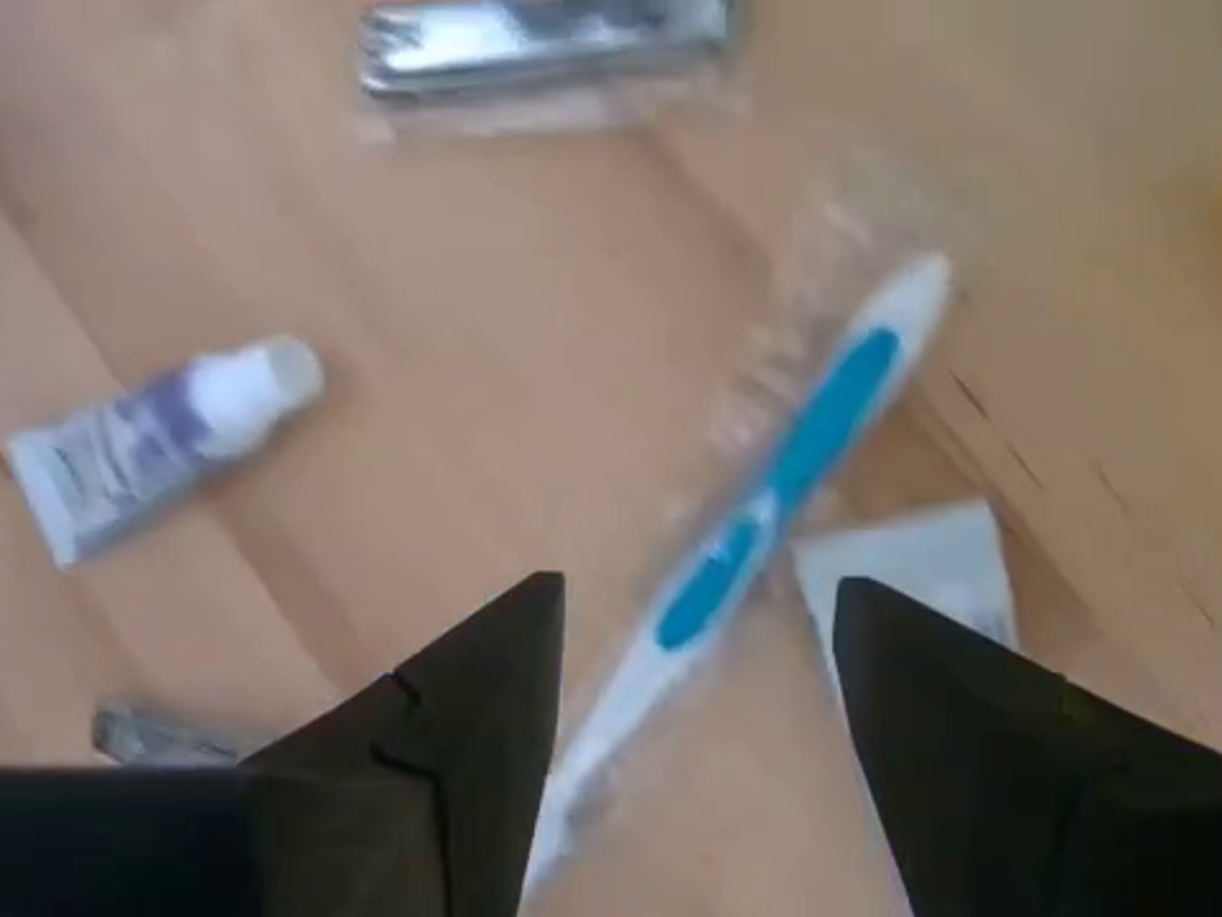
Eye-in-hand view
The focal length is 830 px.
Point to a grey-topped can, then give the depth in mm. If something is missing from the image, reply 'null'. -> null
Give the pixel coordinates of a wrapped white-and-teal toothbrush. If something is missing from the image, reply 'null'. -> (777, 497)
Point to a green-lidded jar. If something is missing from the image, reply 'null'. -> null
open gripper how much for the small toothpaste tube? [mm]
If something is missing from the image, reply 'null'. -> 27
